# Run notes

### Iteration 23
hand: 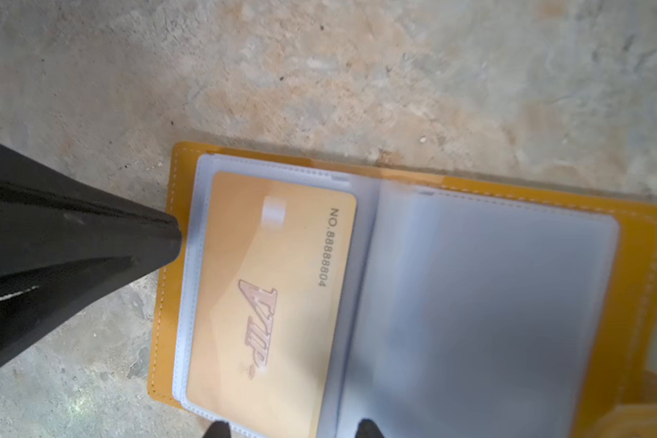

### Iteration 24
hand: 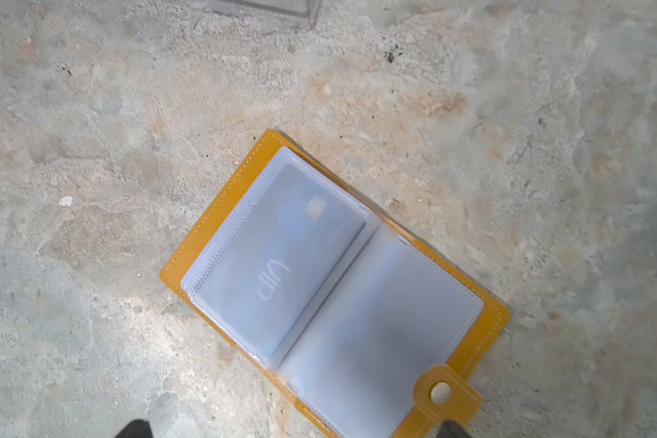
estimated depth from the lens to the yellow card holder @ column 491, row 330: 18.0cm
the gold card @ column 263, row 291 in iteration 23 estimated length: 8.6cm
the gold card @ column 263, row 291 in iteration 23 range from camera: 12.9cm
